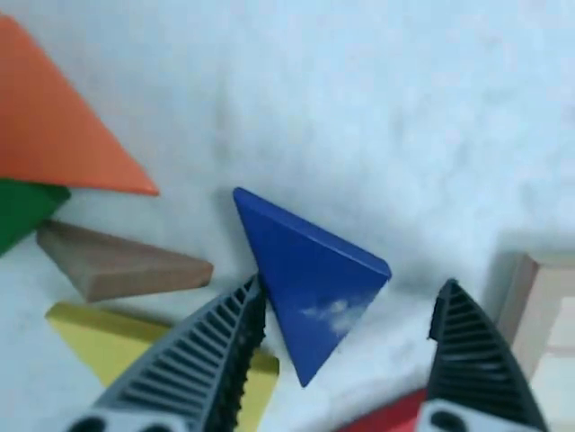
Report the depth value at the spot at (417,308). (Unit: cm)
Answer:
The depth is 12.1 centimetres.
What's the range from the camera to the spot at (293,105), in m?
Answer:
Roughly 0.098 metres.
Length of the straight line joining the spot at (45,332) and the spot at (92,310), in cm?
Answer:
~2.0 centimetres
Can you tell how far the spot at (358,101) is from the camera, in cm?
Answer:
Estimated at 9.8 centimetres.
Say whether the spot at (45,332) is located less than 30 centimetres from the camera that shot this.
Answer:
yes
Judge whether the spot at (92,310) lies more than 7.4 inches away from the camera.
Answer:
no
